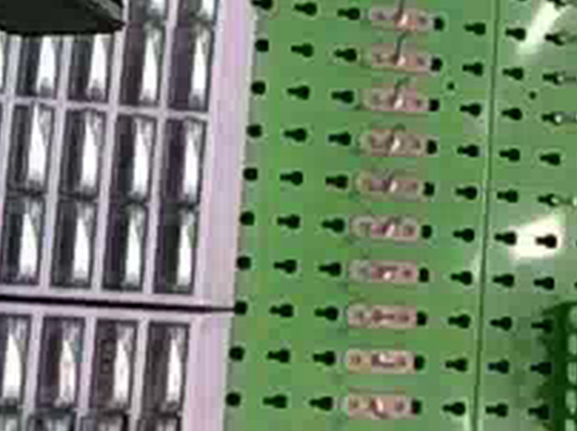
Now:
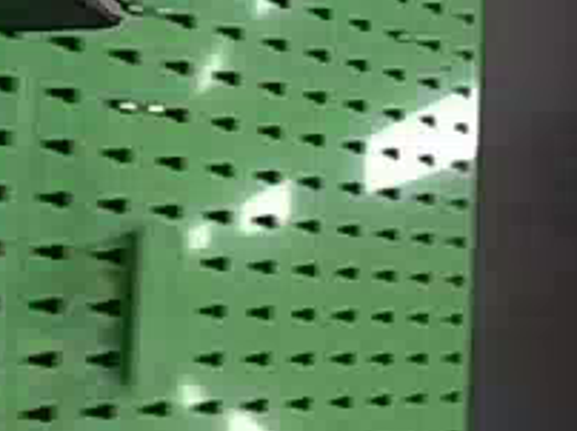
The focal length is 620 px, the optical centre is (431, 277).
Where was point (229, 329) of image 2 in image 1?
out of view
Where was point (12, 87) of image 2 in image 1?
[473, 194]
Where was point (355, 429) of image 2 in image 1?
out of view
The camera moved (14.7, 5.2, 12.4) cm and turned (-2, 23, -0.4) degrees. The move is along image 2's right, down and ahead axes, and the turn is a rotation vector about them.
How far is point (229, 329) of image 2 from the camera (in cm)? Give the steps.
In image 1: out of view, so can't triangulate
Depth by eye ≈ 64.6 cm
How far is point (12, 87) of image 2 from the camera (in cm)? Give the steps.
In image 1: (473, 194)
Lens distortion: too large to triangulate
Depth by eye ≈ 56.0 cm
